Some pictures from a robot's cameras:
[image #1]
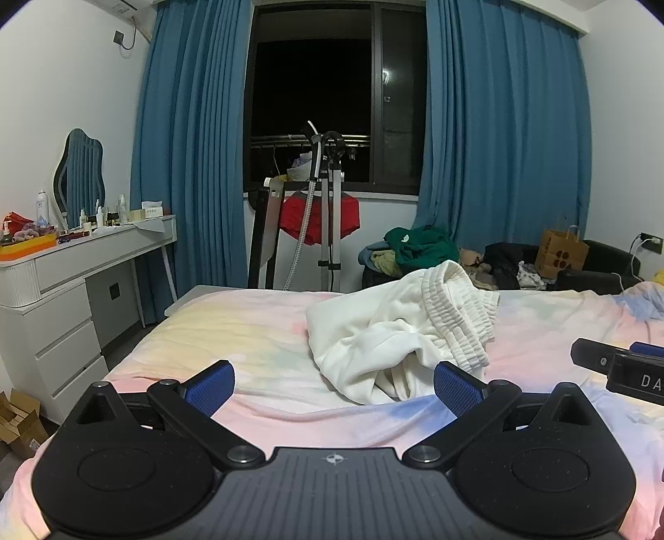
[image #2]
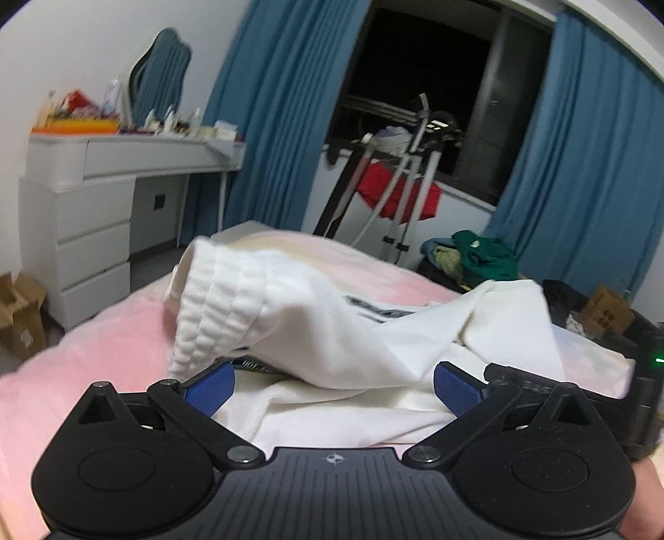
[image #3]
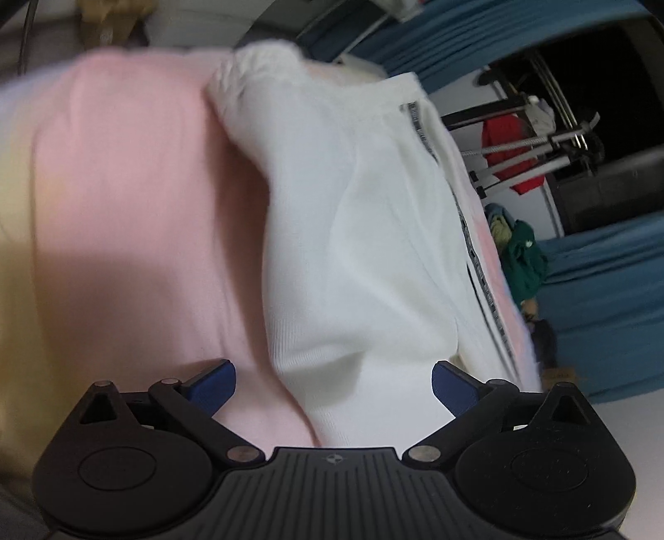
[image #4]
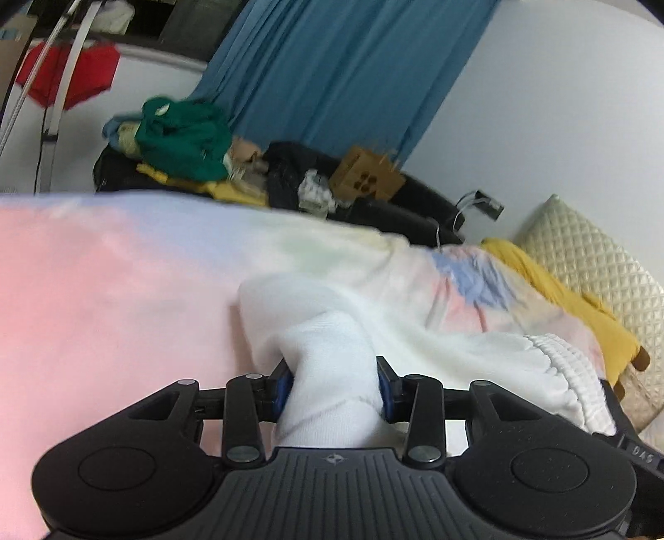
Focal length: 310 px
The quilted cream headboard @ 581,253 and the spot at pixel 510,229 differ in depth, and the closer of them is the quilted cream headboard @ 581,253.
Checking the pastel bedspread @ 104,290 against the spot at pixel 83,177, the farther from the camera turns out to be the spot at pixel 83,177.
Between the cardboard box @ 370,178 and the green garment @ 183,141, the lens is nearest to the green garment.
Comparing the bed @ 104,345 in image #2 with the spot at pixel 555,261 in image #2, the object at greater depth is the spot at pixel 555,261 in image #2.
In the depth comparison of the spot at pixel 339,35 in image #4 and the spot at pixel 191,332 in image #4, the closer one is the spot at pixel 191,332 in image #4.
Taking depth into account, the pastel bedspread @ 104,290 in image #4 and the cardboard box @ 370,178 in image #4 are 158 centimetres apart.
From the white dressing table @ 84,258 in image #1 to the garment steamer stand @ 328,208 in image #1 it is 120 centimetres.
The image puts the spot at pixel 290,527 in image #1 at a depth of 4 centimetres.
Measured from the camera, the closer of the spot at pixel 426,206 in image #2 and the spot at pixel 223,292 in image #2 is the spot at pixel 223,292 in image #2.
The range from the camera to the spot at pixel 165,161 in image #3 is 15 centimetres.
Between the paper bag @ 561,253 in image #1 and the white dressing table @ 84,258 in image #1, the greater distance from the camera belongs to the paper bag.
